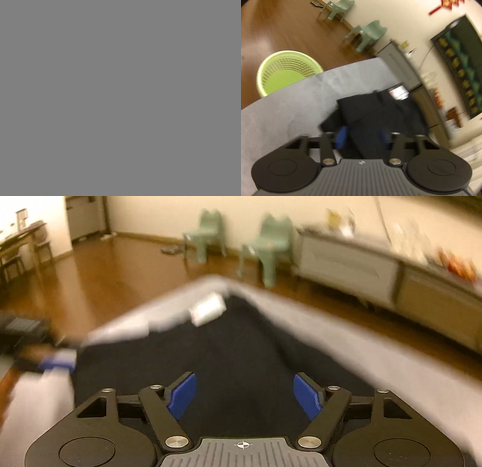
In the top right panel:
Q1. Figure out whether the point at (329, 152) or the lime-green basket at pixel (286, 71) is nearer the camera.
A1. The point at (329, 152) is closest.

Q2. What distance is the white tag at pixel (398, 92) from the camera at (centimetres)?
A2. 30.3 centimetres from the camera.

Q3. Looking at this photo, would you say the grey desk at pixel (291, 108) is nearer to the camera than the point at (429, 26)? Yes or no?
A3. Yes.

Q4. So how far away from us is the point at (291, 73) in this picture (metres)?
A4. Around 0.398 metres.

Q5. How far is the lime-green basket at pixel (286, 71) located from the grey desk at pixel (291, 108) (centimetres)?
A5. Best guess: 36.6 centimetres.

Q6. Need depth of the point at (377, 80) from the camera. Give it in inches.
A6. 12.8 inches, roughly.

